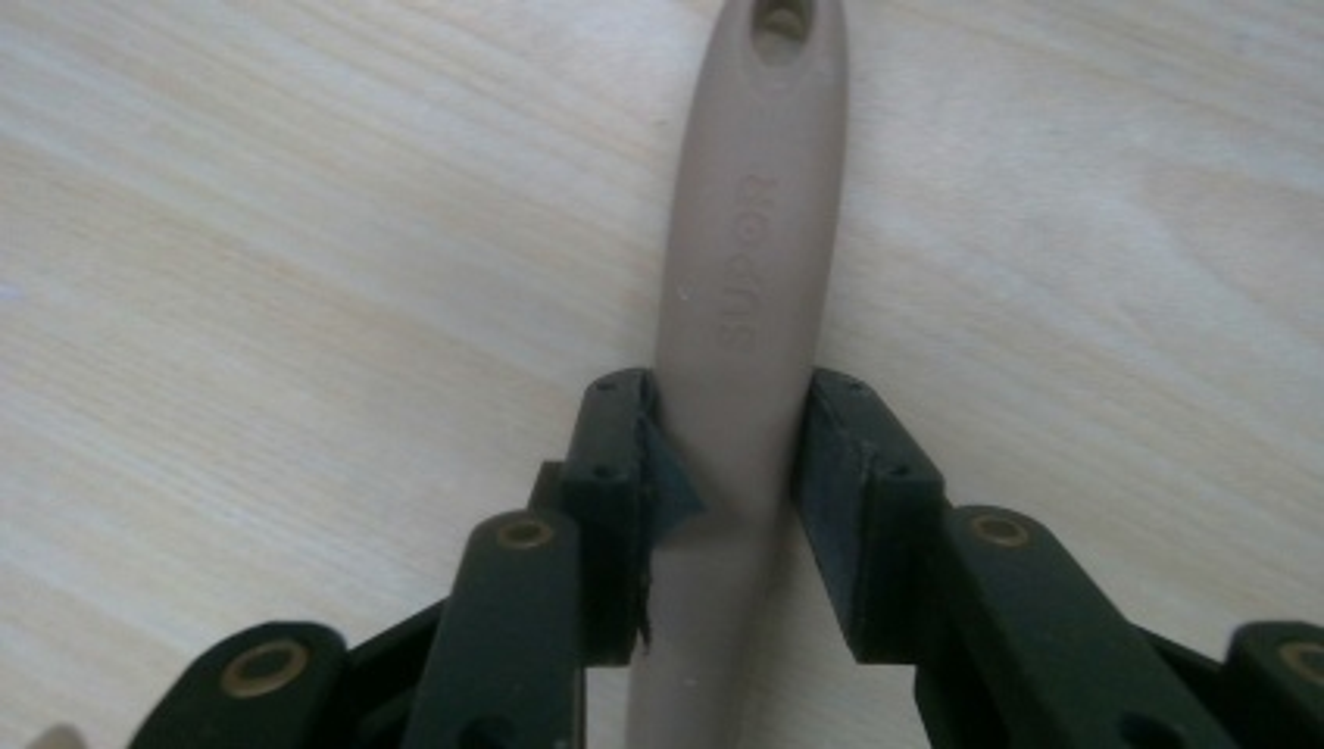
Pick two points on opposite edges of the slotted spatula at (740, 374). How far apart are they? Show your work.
Physical size ≈ 2.0 cm
Edges: (653, 362), (807, 384)
Size in the image = √((807 − 653)² + (384 − 362)²) = 156 px
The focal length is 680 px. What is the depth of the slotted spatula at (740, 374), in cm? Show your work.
Distance from the camera = focal length × physical size / size in the image = 680 × 2.0 / 156 = 8.7 cm
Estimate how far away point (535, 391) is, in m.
0.122
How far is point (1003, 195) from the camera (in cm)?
10.4
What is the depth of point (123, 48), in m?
0.126
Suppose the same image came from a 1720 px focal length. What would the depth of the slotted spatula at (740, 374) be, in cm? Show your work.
Distance from the camera = focal length × physical size / size in the image = 1720 × 2.0 / 156 = 22.1 cm
